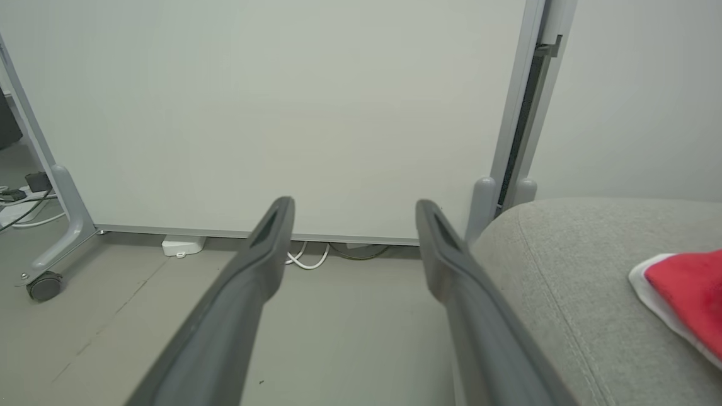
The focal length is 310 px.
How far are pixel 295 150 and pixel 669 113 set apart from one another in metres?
0.685

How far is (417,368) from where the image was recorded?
0.538 m

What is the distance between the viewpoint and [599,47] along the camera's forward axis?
47.9 centimetres

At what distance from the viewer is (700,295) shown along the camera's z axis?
179mm

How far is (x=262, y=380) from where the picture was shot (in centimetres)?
52.1

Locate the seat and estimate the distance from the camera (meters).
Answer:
(574,295), 0.234 meters

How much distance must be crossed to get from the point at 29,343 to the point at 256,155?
567 mm

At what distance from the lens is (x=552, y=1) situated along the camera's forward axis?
0.457m

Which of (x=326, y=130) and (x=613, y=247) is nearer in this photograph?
(x=613, y=247)

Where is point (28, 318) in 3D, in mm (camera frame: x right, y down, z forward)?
(-697, 243, 612)

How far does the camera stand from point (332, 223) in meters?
0.708

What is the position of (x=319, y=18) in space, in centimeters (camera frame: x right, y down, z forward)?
(-6.9, -30.1, 49.2)

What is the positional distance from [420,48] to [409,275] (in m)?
0.480

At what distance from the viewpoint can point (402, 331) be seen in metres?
0.601

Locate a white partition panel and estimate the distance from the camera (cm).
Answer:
(272,94), 56.2 cm

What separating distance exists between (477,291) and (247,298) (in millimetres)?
53

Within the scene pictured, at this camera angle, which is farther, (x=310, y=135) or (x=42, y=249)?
(x=42, y=249)

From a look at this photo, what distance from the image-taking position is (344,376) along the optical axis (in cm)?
52.9

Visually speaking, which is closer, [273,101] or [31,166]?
[273,101]
